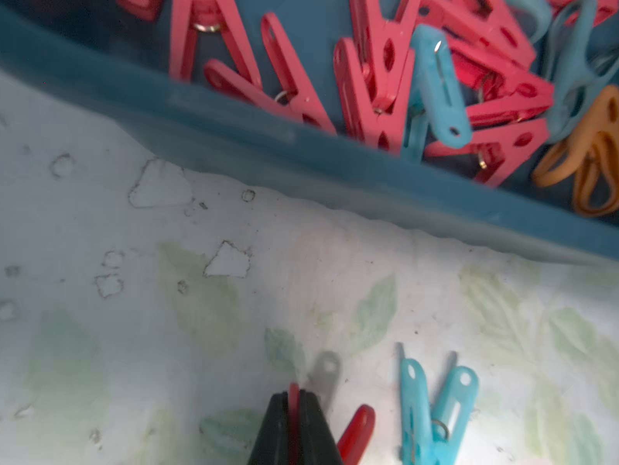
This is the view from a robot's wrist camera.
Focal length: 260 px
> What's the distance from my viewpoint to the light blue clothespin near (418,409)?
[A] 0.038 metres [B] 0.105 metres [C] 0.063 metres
[B] 0.105 metres
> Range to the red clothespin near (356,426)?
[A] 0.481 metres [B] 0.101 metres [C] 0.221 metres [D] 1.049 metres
[B] 0.101 metres
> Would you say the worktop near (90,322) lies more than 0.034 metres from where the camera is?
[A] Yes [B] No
[A] Yes
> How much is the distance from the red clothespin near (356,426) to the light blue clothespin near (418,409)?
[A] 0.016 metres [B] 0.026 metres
[B] 0.026 metres
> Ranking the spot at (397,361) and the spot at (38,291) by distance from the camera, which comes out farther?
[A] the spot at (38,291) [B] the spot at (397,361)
[B] the spot at (397,361)
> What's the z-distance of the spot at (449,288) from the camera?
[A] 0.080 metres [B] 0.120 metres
[B] 0.120 metres
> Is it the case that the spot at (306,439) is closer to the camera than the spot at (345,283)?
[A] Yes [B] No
[A] Yes
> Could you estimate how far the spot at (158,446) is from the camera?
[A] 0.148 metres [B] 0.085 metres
[B] 0.085 metres
